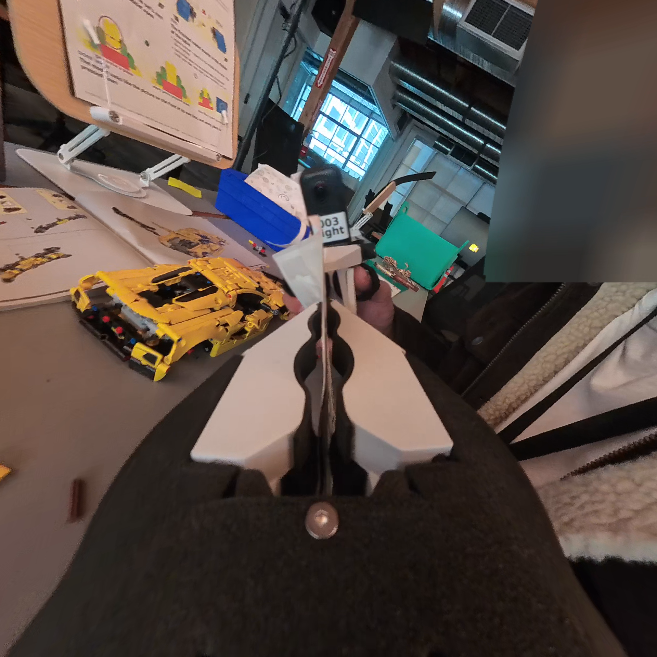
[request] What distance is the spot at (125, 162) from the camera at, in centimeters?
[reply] It's about 233.8 centimeters away.
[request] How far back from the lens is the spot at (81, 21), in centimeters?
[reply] Depth: 32.6 centimeters.
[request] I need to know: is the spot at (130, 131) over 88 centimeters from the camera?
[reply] No
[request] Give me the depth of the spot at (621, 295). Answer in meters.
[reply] Its depth is about 0.229 meters.
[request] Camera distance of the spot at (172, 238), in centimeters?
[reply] Approximately 46.0 centimeters.
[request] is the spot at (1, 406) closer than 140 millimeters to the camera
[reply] No
